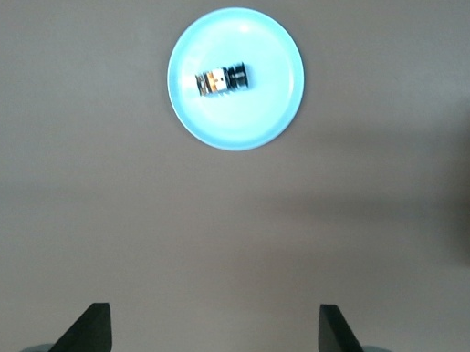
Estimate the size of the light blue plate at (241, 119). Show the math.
Real size ≈ 18.6 cm
Opposite edges: (235, 8), (235, 150)
Apparent size = 150 - 8 = 142 px
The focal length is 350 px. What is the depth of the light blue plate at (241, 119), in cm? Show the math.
Depth = focal length · real size / apparent size = 350 · 18.6 / 142 = 45.8 cm
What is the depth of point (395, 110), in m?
0.490
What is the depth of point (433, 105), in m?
0.486
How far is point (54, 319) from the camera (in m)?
0.608
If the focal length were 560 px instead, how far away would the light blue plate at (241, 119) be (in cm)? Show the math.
Depth = focal length · real size / apparent size = 560 · 18.6 / 142 = 73.4 cm
